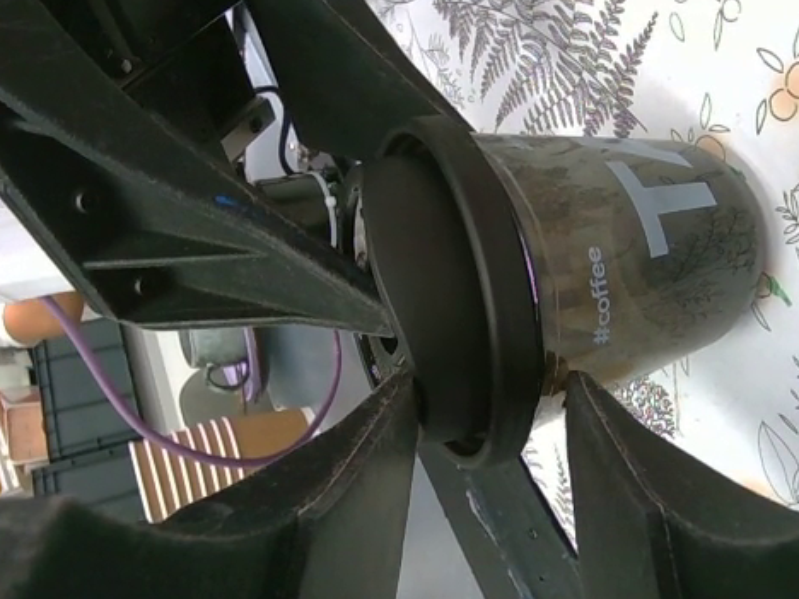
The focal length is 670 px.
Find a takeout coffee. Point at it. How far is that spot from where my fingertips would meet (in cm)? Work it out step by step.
Where the fingertips would meet: pixel (491, 385), depth ≈ 14.9 cm
Takeout coffee: pixel (668, 258), depth ≈ 16.3 cm
Ahead = object depth − fingertip depth = 16.3 − 14.9 = 1.4 cm
Right of the fingertips ≈ 4.3 cm
Down from the fingertips ≈ -2.9 cm
Straight-line distance = √(ahead² + right² + down²) = √(1.4² + 4.3² + (-2.9)²) = 5.4 cm
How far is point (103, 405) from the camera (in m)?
2.42
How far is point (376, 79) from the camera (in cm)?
19.2
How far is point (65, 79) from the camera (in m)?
0.13
